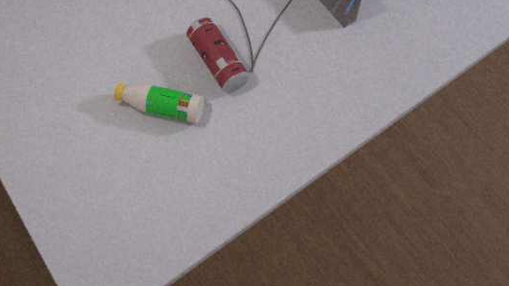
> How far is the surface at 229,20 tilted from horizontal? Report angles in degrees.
0
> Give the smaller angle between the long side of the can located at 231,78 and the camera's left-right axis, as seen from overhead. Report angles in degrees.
58
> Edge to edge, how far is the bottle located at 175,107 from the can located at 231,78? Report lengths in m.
0.033
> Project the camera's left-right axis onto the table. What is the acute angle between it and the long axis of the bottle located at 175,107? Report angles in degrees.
14
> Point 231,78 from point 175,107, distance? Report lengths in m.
0.104
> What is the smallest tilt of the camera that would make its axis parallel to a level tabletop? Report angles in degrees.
72
